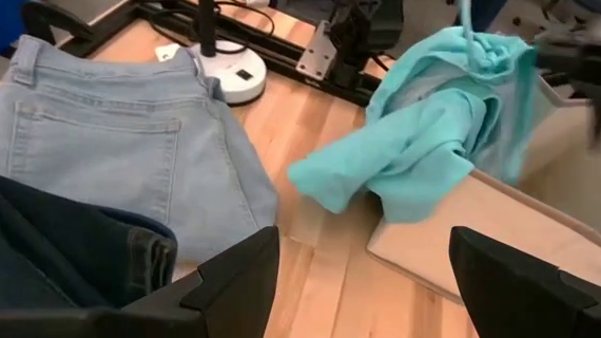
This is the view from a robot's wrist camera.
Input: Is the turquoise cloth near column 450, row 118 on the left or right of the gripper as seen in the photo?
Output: right
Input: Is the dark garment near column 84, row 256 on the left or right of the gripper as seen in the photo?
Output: left
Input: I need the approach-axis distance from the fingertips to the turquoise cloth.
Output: 0.224 m
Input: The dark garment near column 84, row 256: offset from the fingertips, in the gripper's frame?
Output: 0.171 m left, then 0.062 m down, then 0.091 m forward
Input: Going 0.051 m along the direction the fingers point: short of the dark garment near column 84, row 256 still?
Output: yes
